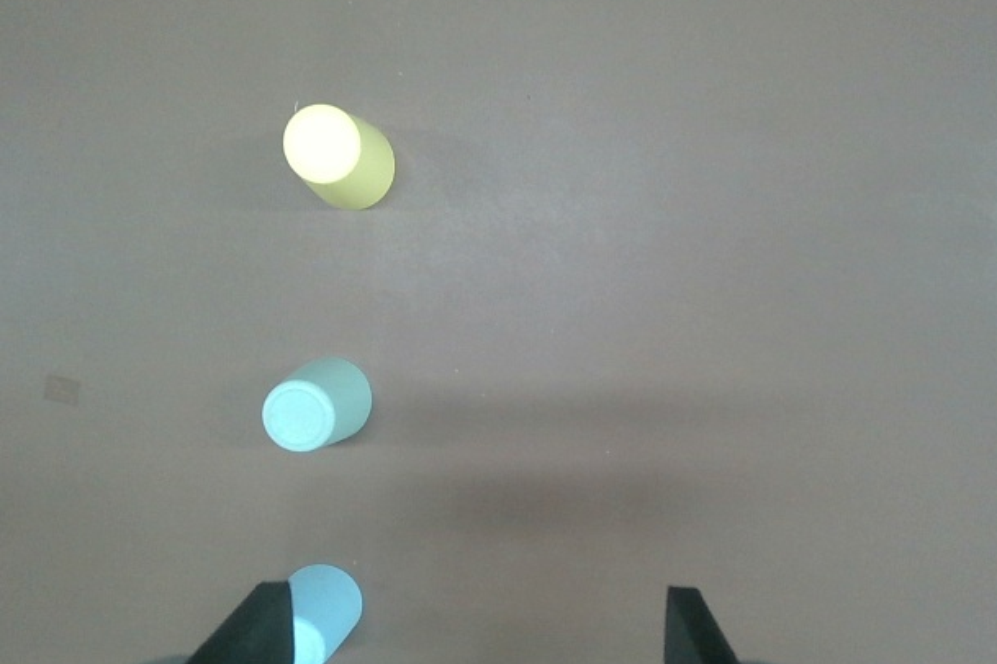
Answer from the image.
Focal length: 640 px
Where does the yellow cup sit laterally compared with the fingertips?
A: right: 12.6 cm
B: left: 12.6 cm
B

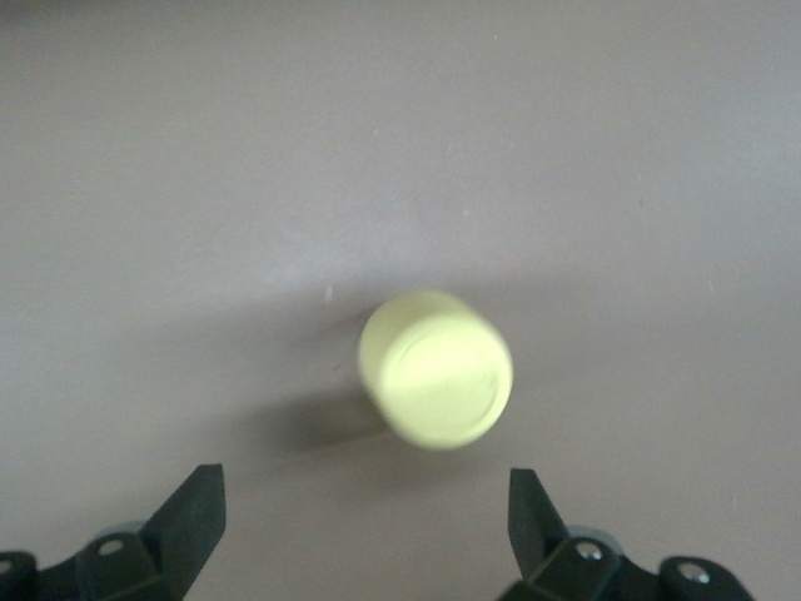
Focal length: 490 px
Where does the yellow cup sit laterally compared with the fingertips?
A: right: 2.4 cm
B: left: 2.4 cm
A

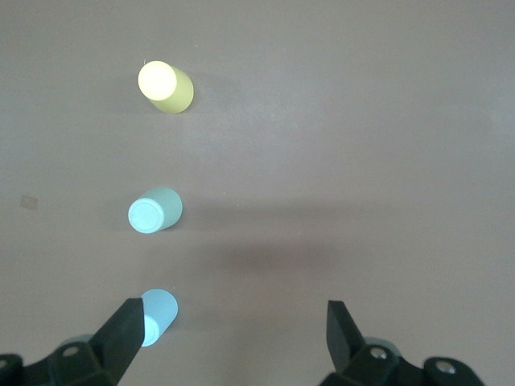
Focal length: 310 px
Where does the blue cup near (156,211) sit laterally compared with the fingertips?
A: left: 14.5 cm
B: right: 14.5 cm
A

